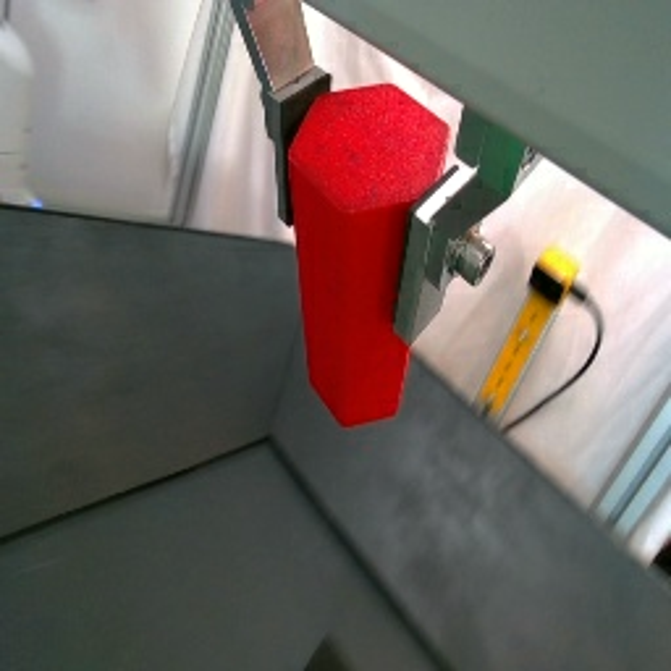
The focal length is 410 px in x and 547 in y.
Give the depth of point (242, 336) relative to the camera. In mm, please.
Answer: 538 mm.
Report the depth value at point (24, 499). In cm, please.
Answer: 34.0 cm.
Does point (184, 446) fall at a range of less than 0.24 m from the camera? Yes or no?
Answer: No.
